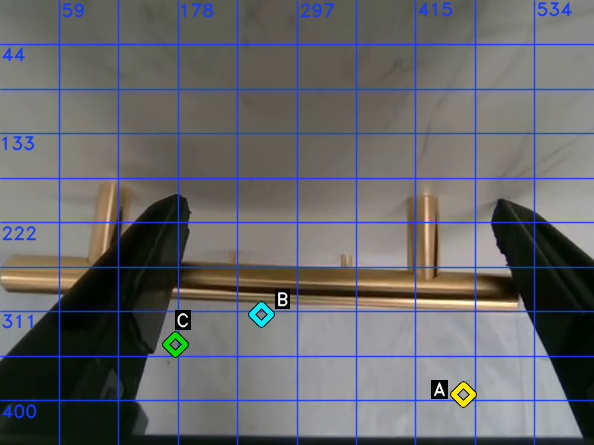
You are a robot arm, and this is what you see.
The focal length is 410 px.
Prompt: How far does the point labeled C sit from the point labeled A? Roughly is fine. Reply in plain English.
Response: The distance is about 15 inches.

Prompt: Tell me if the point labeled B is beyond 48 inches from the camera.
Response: no

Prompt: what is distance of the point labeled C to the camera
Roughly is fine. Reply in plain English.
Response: It's about 21 inches away.

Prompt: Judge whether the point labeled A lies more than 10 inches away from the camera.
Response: yes

